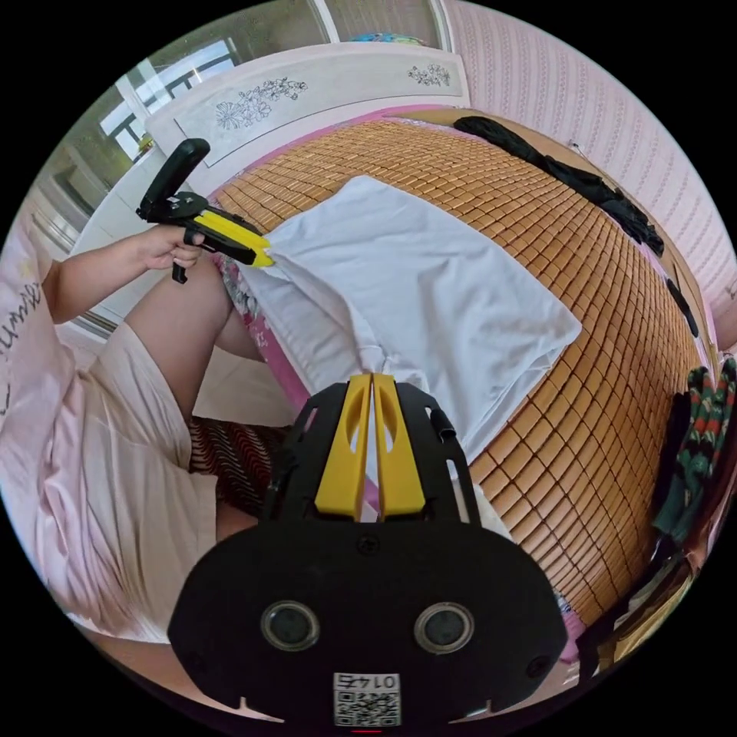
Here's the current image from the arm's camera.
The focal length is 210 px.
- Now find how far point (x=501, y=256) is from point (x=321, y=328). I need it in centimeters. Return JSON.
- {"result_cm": 25.7}
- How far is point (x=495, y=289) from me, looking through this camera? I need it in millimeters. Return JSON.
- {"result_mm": 226}
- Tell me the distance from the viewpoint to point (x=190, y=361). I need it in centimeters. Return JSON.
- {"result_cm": 29.0}
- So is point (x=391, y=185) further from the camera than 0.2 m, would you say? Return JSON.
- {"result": true}
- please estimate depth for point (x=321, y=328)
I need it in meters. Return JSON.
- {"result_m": 0.247}
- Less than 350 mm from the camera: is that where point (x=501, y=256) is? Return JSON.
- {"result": true}
